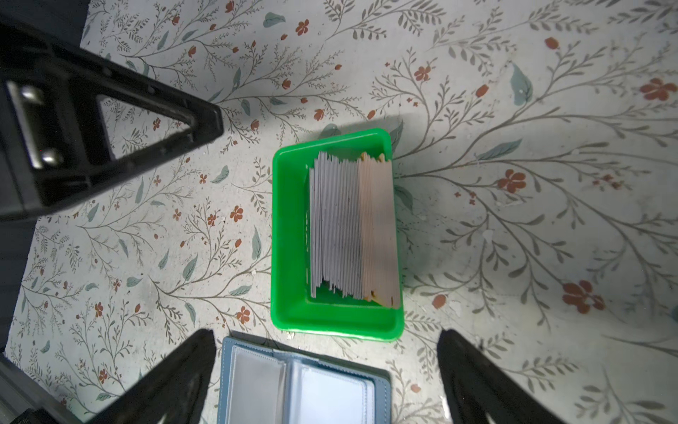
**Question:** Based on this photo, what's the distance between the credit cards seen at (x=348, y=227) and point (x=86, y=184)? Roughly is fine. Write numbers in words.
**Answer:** Thirteen centimetres.

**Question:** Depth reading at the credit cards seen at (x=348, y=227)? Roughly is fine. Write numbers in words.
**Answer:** Sixteen centimetres.

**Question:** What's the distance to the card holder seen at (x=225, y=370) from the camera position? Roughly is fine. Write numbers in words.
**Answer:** Twenty-two centimetres.

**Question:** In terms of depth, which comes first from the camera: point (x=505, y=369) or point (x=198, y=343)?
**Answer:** Point (x=198, y=343).

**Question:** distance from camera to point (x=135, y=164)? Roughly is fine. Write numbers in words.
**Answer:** Eleven centimetres.

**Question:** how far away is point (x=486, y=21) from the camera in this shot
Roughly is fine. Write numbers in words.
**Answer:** Nineteen centimetres.

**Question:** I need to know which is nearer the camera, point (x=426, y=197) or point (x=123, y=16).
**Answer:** Point (x=426, y=197).

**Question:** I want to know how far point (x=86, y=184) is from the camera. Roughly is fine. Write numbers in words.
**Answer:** Ten centimetres.

